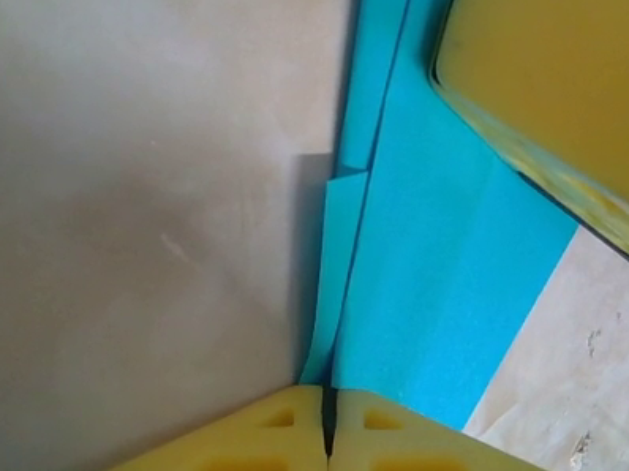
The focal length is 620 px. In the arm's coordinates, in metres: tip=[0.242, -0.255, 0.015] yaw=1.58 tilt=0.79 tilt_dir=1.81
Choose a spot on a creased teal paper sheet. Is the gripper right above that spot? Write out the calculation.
Creased teal paper sheet: at (449, 264)
Spot straight below the gripper: (313, 411)
Error right in the picture ≈ 0.029 m
Error up in the picture ≈ 0.017 m
Picture right, in the arm's axes = (cos(yaw), sin(yaw)) = (cos(1.58), sin(1.58)) = (-0.009, 1.000)
Picture up, in the arm's axes = (-sin(yaw), cos(yaw)) = (-1.000, -0.009)
Move = error right × picture right + error up × picture up = 0.029 × (-0.009, 1.000) + 0.017 × (-1.000, -0.009) = (-0.017, 0.029) m
New position = tip + move = (0.242, -0.255) + (-0.017, 0.029) = (0.225, -0.226) m
Length of the move = √((-0.017)² + 0.029²) = 0.034 m
Lined up (within 0.02 m)? 0.034 ≥ 0.02, so no
